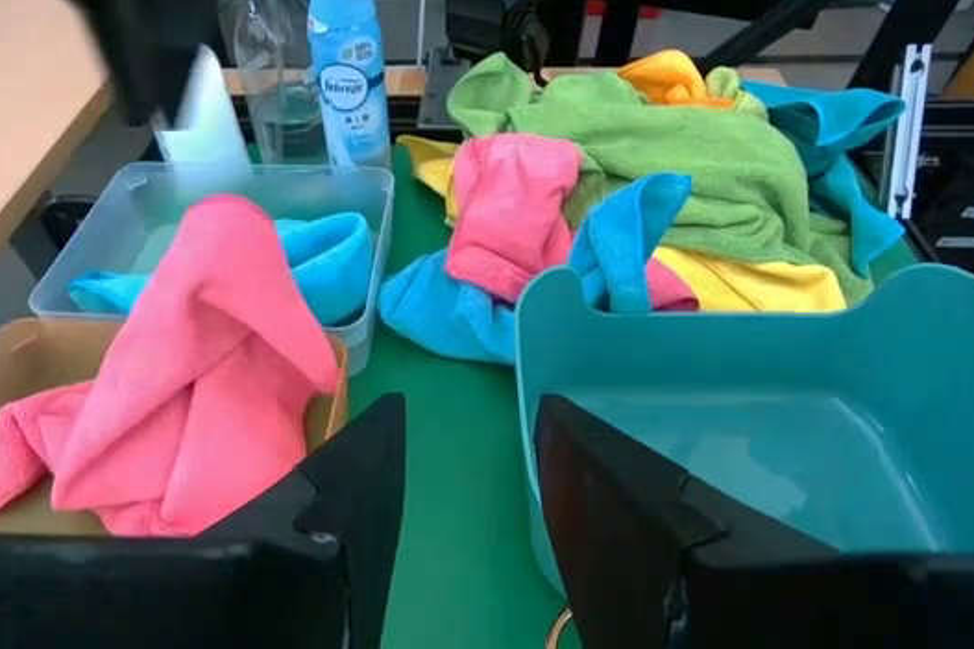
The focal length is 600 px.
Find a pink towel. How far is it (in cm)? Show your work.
Pixel: (516, 169)
Edges: (459, 211), (564, 223)
Span in pixels = √((564 − 459)² + (223 − 211)²) = 106 px
Actual span ≈ 7.7 cm
Depth = focal length × actual span / span in pixels = 600 × 7.7 / 106 = 43.6 cm
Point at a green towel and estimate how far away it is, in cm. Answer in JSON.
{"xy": [747, 222], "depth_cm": 45.0}
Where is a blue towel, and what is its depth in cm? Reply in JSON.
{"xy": [828, 121], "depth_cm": 49.7}
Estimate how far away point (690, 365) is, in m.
0.407
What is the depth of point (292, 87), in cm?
53.7
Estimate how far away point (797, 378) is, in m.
0.411
